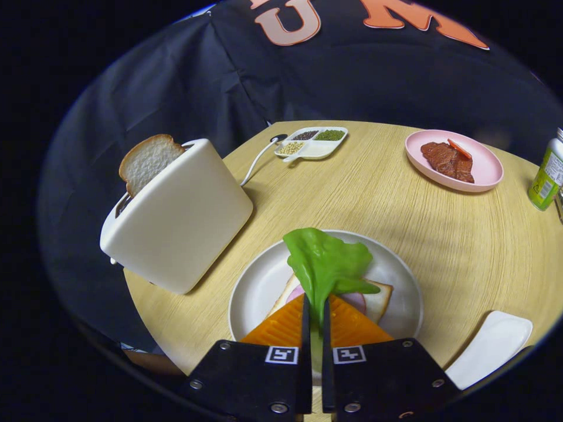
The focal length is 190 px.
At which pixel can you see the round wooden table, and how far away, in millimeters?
(447, 234), 175 millimeters

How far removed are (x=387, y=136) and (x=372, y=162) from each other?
0.133 m

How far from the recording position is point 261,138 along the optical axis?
61.9 centimetres

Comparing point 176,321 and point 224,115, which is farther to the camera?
point 224,115

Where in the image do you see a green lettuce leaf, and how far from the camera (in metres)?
[326,264], 0.148 metres

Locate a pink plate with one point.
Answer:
[484,175]

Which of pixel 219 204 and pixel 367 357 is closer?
pixel 367 357

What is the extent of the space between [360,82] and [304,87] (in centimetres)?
28.5

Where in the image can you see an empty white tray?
(490, 346)

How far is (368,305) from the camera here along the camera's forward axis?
14.4 cm

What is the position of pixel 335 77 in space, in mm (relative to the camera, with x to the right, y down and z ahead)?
(158, -555, 511)

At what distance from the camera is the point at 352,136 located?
0.426 meters

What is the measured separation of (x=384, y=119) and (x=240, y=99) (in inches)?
27.62

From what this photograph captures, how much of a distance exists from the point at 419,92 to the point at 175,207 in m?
0.652

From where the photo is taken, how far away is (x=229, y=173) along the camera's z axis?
0.271 meters

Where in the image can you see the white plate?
(253, 287)

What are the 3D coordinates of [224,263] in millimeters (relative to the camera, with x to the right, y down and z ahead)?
(-91, 90, 279)

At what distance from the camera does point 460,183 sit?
0.612 ft

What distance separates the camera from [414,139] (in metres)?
0.304

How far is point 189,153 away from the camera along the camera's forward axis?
0.209 meters

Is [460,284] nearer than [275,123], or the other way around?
[460,284]

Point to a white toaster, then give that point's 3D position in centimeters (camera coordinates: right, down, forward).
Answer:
[182, 213], at (-12.5, 0.2, 21.9)

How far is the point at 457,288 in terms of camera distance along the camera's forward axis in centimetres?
12.6
